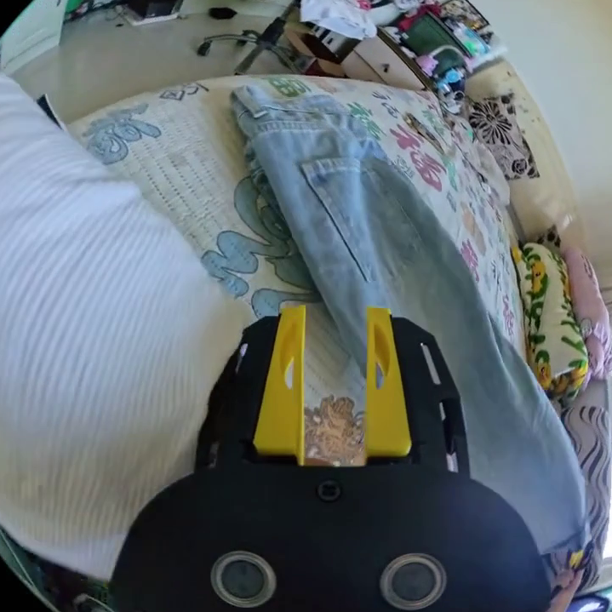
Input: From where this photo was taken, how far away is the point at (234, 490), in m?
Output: 0.048 meters.
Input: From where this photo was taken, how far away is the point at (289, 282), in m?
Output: 0.262 meters.
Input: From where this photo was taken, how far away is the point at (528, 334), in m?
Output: 0.996 meters.
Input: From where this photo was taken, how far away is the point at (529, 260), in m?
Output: 1.094 meters.
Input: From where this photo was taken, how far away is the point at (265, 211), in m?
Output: 0.260 meters.
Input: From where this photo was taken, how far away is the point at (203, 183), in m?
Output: 0.219 meters.
